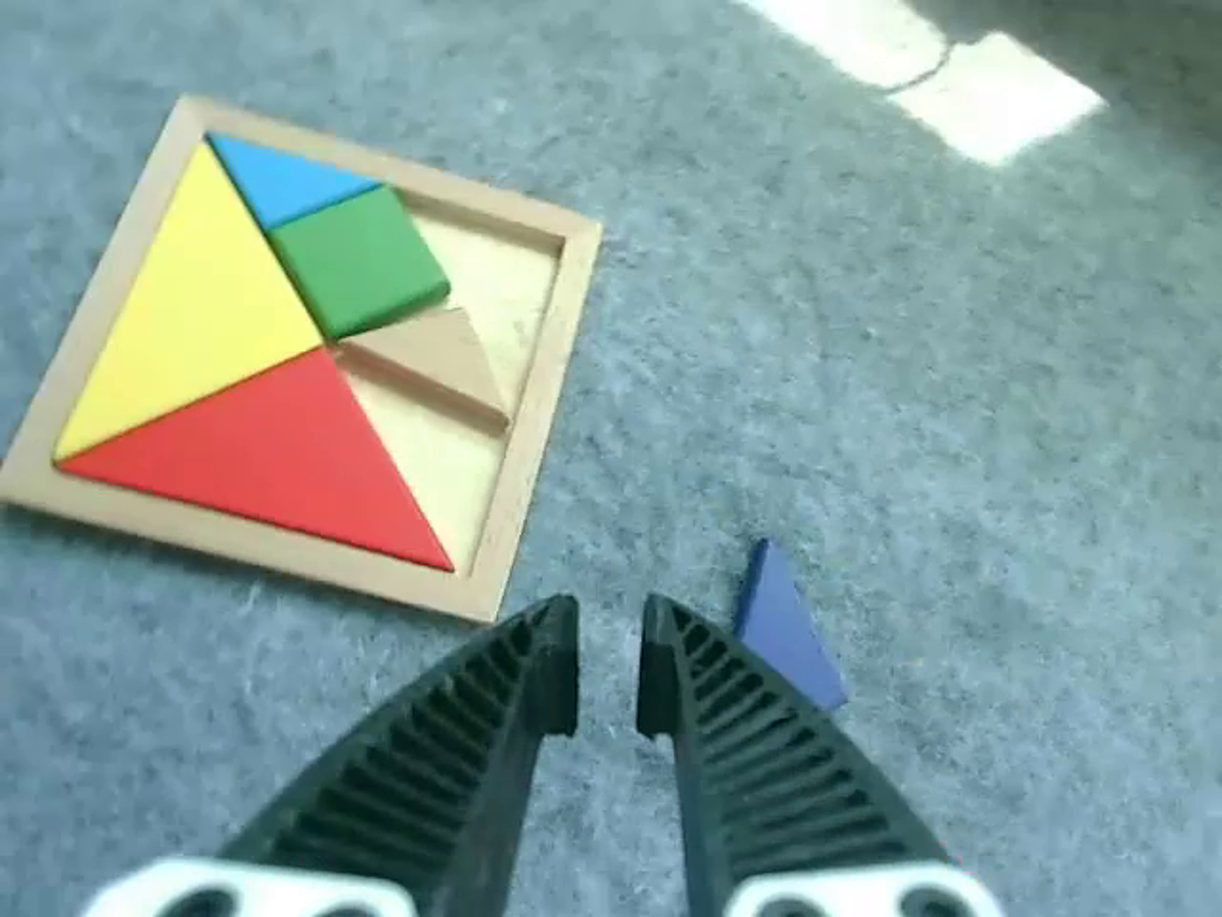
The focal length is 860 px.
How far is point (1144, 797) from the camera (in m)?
0.242
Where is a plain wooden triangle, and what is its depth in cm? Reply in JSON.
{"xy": [430, 352], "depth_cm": 23.0}
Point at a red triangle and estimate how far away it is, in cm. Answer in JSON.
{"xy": [281, 449], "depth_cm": 21.2}
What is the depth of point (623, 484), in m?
0.235
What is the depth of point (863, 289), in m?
0.267
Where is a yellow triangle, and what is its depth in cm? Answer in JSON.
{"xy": [214, 314], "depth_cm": 21.8}
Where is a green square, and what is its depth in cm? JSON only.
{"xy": [358, 258], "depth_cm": 22.9}
